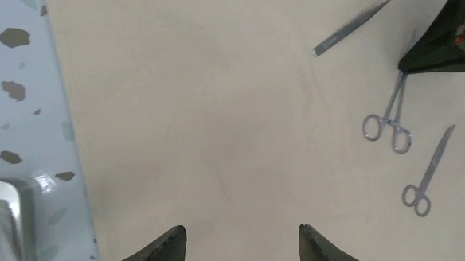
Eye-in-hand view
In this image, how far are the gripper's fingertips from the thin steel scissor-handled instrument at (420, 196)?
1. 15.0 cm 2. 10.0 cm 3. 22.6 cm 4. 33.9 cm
4
